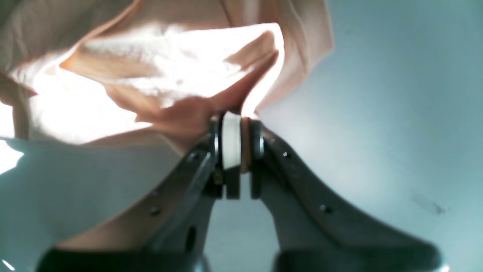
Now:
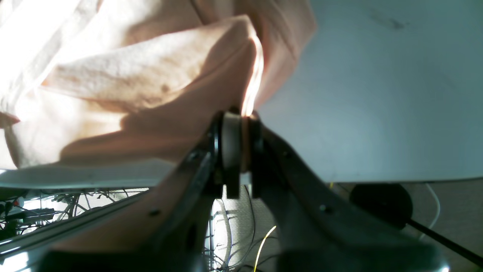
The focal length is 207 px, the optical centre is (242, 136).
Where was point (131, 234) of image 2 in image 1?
on the gripper
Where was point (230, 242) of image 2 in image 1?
out of view
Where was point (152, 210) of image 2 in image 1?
on the gripper
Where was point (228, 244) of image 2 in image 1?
out of view
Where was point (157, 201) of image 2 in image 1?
on the gripper
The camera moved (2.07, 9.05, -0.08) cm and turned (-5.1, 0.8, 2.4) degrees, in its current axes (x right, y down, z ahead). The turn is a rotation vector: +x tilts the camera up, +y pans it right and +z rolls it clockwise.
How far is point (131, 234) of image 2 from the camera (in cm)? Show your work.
In image 1: it moves with the camera, so can't triangulate
Depth by eye ~ 5.0 cm
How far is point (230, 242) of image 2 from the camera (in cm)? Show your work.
In image 1: out of view, so can't triangulate
Depth by eye ~ 84.3 cm
